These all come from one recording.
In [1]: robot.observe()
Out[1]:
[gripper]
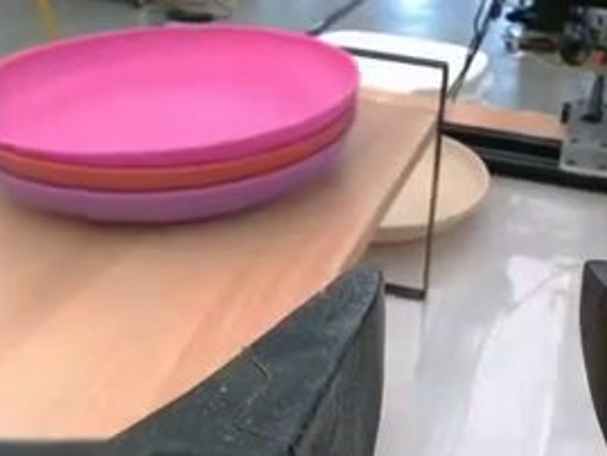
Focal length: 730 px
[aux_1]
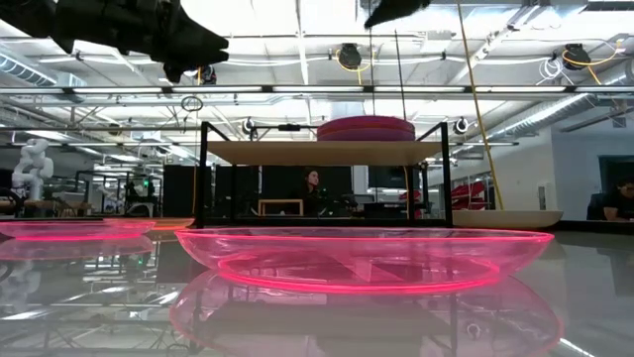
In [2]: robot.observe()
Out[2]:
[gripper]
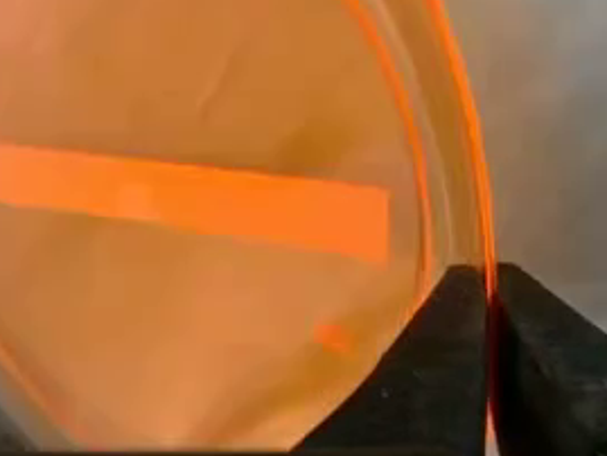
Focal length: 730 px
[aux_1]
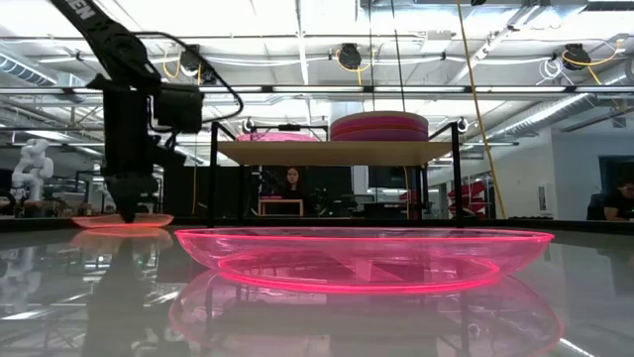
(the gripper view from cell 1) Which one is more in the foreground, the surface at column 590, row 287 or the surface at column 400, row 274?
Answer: The surface at column 590, row 287.
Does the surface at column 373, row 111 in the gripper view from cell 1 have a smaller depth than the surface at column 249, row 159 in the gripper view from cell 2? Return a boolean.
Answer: False
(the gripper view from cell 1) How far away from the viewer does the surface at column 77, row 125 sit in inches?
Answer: 14.9 inches.
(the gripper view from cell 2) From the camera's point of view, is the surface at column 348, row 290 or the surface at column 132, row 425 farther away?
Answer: The surface at column 132, row 425.
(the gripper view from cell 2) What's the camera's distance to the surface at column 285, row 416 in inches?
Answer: 6.2 inches.
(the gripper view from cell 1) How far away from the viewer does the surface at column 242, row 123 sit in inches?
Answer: 15.4 inches.
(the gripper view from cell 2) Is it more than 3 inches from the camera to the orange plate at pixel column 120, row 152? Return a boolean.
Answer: True
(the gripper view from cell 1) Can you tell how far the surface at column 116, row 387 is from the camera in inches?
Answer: 10.6 inches.
